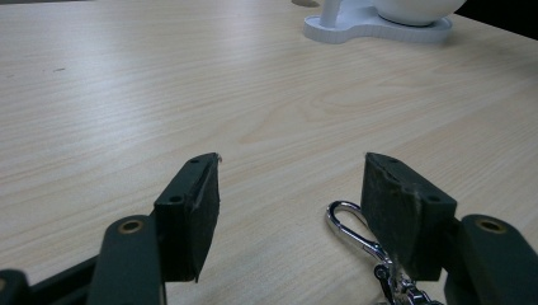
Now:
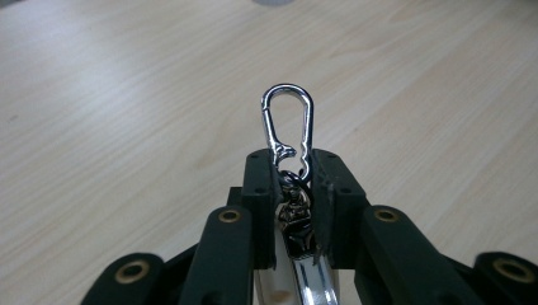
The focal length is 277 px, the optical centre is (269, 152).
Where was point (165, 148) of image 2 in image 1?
[209, 120]
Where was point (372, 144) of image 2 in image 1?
[426, 157]
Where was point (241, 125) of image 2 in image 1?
[290, 117]
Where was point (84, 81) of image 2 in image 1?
[138, 58]
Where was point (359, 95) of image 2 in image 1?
[409, 117]
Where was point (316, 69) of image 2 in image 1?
[365, 91]
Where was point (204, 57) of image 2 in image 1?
[258, 63]
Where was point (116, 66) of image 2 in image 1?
[171, 53]
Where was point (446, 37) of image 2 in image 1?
[487, 92]
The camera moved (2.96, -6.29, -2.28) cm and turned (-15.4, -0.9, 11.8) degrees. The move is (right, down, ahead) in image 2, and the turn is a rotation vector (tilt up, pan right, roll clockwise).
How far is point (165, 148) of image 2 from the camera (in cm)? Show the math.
Match in image 1: (209, 120)
Lens distortion: small
Corrected for the turn = (209, 120) rotated by (15.4, 0.9, -11.8) degrees = (196, 55)
Shift in y = 55 − 148 = -93 px
Pixels from centre = 55 − 152 = -97 px
Depth = (focal length × move down − pixels from centre × move ahead) ÷ shift = (277 × (-6.29) − (-97) × (-2.28)) ÷ (-93) = (-1742.33 − 221.16) ÷ (-93) = -1963.49 ÷ (-93) = 21.1 cm
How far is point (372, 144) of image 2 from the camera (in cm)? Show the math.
Match in image 1: (426, 157)
Lens distortion: small
Corrected for the turn = (426, 157) rotated by (15.4, 0.9, -11.8) degrees = (429, 46)
Shift in y = 46 − 144 = -98 px
Pixels from centre = 46 − 152 = -106 px
Depth = (focal length × move down − pixels from centre × move ahead) ÷ shift = (277 × (-6.29) − (-106) × (-2.28)) ÷ (-98) = (-1742.33 − 241.68) ÷ (-98) = -1984.01 ÷ (-98) = 20.2 cm
